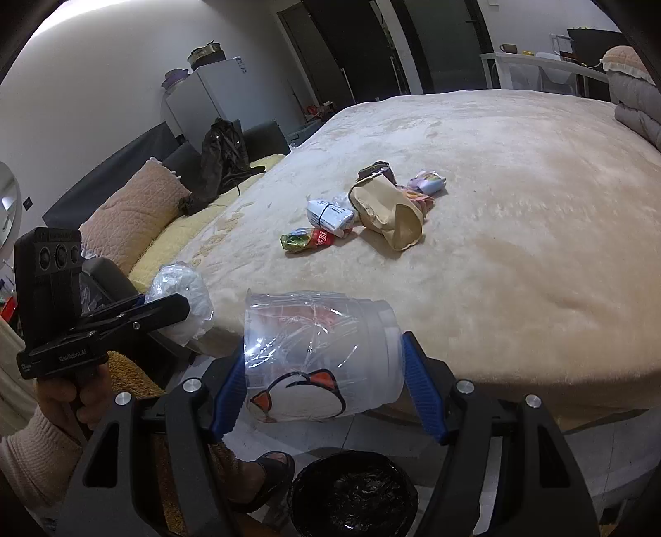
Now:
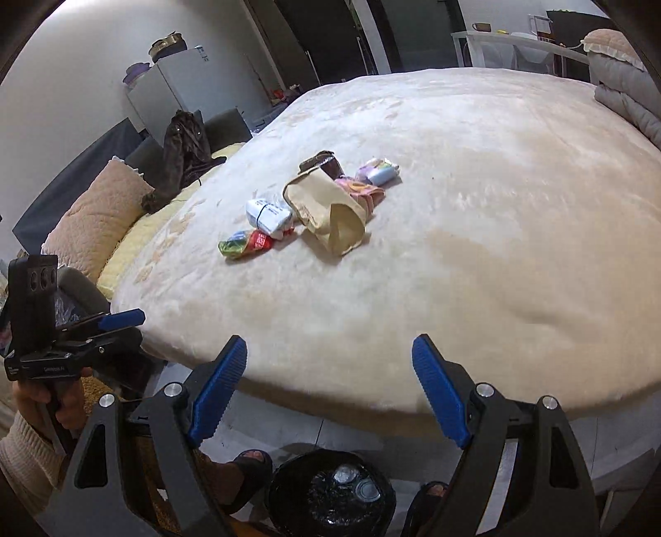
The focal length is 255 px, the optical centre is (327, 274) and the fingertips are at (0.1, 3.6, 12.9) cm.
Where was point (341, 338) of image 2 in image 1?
[406, 318]
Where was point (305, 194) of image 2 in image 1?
[369, 196]
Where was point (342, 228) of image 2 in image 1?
[403, 227]
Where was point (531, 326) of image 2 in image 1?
[563, 310]
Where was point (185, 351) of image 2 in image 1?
[243, 334]
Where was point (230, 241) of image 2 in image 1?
[292, 235]
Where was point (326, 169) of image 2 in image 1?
[382, 177]
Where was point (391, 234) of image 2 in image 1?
[443, 235]
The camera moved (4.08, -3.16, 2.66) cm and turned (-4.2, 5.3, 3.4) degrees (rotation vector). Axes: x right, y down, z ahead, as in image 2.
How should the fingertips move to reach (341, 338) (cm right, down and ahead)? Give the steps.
Same point in image 1: (406, 318)
Lens distortion: small
Without the rotation = (406, 318) rotated by (4.2, -5.3, -3.4) degrees = (382, 294)
Shift in y = 294 - 338 = -44 px
Pixels from centre = 294 - 274 = 20 px
Depth = (focal length · move down - pixels from centre · move ahead) / shift = (255 · (-3.16) - 20 · 2.66) / (-44) = (-805.8 - 53.2) / (-44) = -859 / (-44) = 19.5 cm
Right of the camera = (x - centre x) · depth / focal length = (341 - 327) · 19.5 / 255 = 1.1 cm
Down from the camera = (y - centre y) · depth / focal length = (338 - 274) · 19.5 / 255 = 4.9 cm
Offset = (right, down, depth) - fingertips = (1.1, 4.9, 19.5) - (0.1, 3.6, 12.9) = (1.0, 1.3, 6.6) cm
Between the fingers? no
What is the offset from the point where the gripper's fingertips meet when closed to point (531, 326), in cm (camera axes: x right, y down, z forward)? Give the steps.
Same point in image 1: (563, 310)
Lens distortion: too large to triangulate
Depth by eye ≈ 14.5 cm
Right of the camera ≈ 15.6 cm
Down from the camera ≈ 4.0 cm
Offset = (right, down, depth) - fingertips = (15.6, 4.0, 14.5) - (0.1, 3.6, 12.9) = (15.5, 0.4, 1.6) cm
Between the fingers? no
